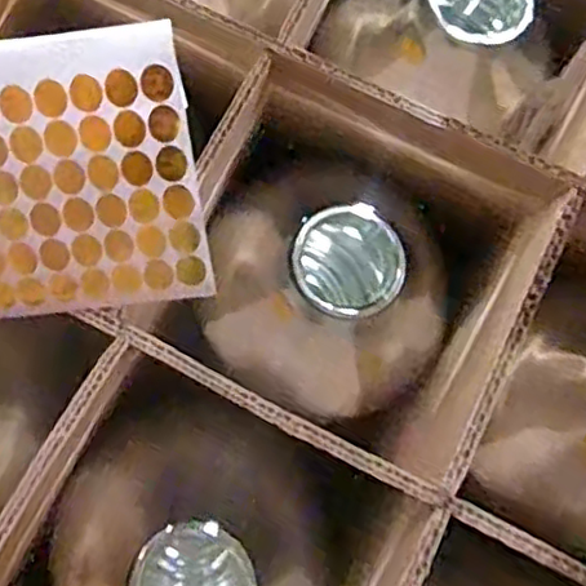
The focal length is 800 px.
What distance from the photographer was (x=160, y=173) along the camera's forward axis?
0.293 m

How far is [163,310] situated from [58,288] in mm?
132

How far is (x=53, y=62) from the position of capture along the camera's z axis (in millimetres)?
263

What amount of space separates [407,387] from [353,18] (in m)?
0.199

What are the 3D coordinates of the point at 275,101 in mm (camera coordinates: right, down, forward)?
(-9, -101, 413)

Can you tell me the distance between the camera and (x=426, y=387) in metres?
0.428

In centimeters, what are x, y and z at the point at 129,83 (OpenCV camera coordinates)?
(-5.8, -7.5, 27.2)

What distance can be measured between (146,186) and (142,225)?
0.017m

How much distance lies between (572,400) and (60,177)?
25.6cm

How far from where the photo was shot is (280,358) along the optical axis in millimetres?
407

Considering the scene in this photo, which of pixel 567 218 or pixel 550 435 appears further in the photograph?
pixel 550 435

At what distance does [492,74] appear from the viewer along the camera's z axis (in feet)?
1.406

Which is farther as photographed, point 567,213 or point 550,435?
point 550,435

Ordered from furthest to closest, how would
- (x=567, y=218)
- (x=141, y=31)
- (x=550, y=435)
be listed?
(x=550, y=435) → (x=567, y=218) → (x=141, y=31)

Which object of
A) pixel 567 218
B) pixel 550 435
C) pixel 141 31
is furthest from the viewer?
pixel 550 435

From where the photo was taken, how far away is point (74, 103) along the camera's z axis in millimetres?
274

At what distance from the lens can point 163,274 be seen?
319 millimetres

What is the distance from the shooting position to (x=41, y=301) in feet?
1.057

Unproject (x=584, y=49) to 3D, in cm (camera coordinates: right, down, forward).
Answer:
(15.0, -12.7, 41.8)

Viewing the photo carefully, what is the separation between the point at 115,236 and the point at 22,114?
61 millimetres

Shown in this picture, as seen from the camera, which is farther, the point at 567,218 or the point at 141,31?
the point at 567,218

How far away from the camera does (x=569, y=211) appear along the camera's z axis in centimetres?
35.8
